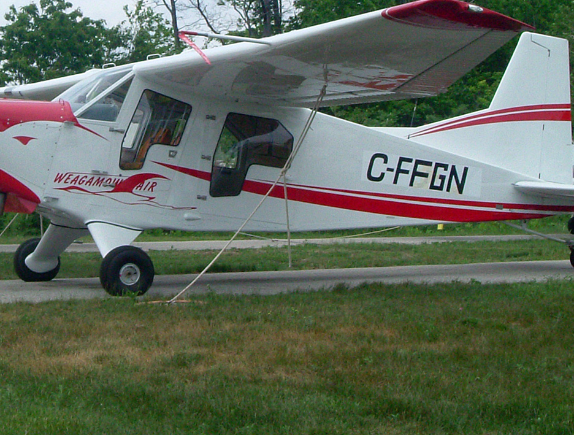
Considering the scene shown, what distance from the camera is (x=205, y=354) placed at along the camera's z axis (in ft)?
19.0

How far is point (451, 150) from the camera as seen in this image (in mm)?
12018

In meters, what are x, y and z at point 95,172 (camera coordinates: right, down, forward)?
(-2.27, -0.54, 9.50)

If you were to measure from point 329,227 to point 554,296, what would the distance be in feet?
11.1

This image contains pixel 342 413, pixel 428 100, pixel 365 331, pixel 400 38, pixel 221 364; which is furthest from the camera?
pixel 428 100

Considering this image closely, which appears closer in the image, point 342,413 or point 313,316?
point 342,413

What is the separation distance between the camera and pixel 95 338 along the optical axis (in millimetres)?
6352

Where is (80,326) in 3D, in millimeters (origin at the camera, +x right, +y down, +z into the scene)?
(-1742, 917, 6809)

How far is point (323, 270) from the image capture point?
1306 centimetres

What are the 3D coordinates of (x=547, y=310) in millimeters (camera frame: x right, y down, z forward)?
(2466, 872, 7682)

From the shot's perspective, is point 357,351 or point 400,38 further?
point 400,38

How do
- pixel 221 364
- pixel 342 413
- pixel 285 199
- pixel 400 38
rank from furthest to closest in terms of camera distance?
pixel 285 199
pixel 400 38
pixel 221 364
pixel 342 413

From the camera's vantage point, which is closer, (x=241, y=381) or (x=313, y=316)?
(x=241, y=381)

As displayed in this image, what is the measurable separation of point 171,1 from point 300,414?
31.9 meters

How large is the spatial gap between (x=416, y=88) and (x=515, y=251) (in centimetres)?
651

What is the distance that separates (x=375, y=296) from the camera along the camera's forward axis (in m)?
8.93

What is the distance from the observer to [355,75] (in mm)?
9567

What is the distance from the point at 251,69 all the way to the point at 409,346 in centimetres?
441

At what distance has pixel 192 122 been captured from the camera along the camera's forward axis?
1007cm

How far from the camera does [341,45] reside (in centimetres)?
845

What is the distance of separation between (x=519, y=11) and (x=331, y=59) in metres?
34.8

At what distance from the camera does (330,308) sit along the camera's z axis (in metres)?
8.00

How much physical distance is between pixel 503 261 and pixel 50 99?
8.18m
